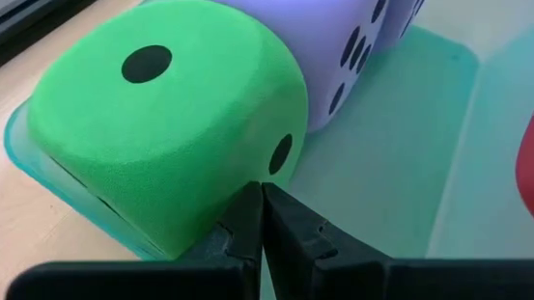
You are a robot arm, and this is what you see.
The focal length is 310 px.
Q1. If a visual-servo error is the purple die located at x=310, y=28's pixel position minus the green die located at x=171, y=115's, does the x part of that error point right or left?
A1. Right

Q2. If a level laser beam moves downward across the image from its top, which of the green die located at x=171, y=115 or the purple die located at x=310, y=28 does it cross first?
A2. The purple die

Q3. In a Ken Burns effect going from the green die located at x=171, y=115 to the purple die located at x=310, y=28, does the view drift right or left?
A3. Right

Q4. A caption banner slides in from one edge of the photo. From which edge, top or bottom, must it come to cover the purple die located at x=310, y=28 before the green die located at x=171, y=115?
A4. Top

